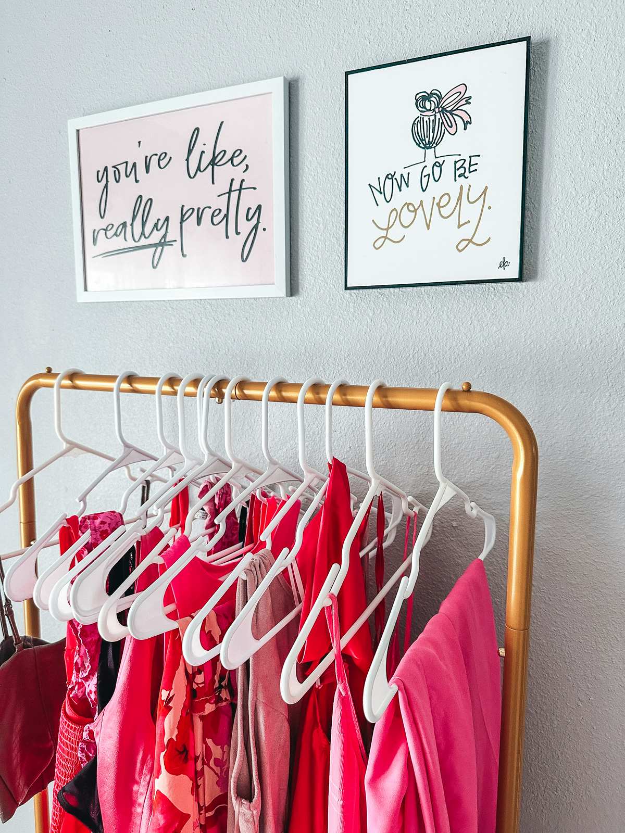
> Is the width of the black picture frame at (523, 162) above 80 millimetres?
yes
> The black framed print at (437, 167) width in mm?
209 millimetres
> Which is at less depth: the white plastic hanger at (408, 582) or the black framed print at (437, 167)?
the white plastic hanger
